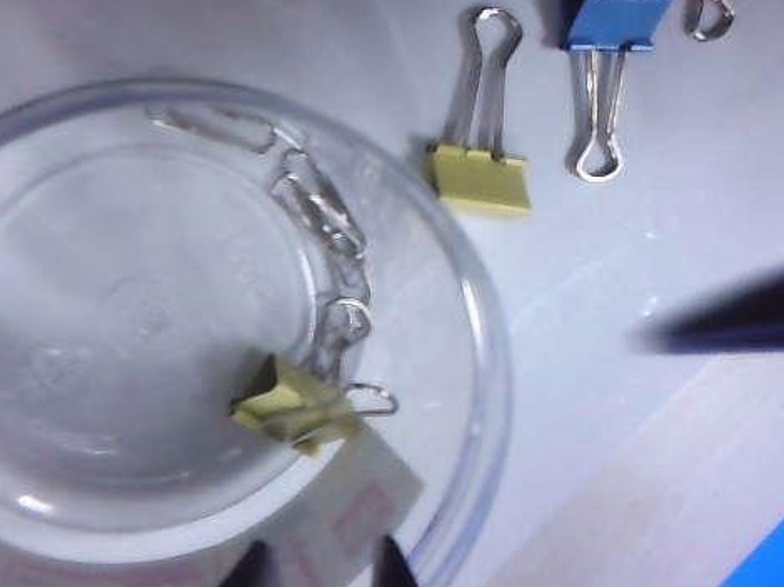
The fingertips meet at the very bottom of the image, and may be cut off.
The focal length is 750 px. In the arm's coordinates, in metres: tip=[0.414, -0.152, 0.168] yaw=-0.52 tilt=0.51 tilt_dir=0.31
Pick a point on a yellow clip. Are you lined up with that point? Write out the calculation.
Yellow clip: pixel (472, 180)
Spot straight below the gripper: (231, 374)
Error right in the image ≈ 0.055 m
Error up in the image ≈ 0.045 m
Image right, in the arm's axes = (cos(yaw), sin(yaw)) = (cos(-0.52), sin(-0.52)) = (0.868, -0.497)
Image up, in the arm's axes = (-sin(yaw), cos(yaw)) = (0.497, 0.868)
Move = error right * image right + error up * image up = 0.055 * (0.868, -0.497) + 0.045 * (0.497, 0.868) = (0.070, 0.012) m
Target = tip + move = (0.414, -0.152) + (0.070, 0.012) = (0.484, -0.140) m
Length of the move = sqrt(0.070^2 + 0.012^2) = 0.071 m
Lined up (within 0.02 m)? 0.071 >= 0.02, so no
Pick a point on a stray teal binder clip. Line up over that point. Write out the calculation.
Stray teal binder clip: pixel (613, 22)
Spot straight below the gripper: (231, 374)
Error right in the image ≈ 0.091 m
Error up in the image ≈ 0.084 m
Image right, in the arm's axes = (cos(yaw), sin(yaw)) = (cos(-0.52), sin(-0.52)) = (0.868, -0.497)
Image up, in the arm's axes = (-sin(yaw), cos(yaw)) = (0.497, 0.868)
Move = error right * image right + error up * image up = 0.091 * (0.868, -0.497) + 0.084 * (0.497, 0.868) = (0.121, 0.028) m
Target = tip + move = (0.414, -0.152) + (0.121, 0.028) = (0.535, -0.124) m
Length of the move = sqrt(0.121^2 + 0.028^2) = 0.124 m
Lined up already (within 0.02 m)? 0.124 >= 0.02, so no
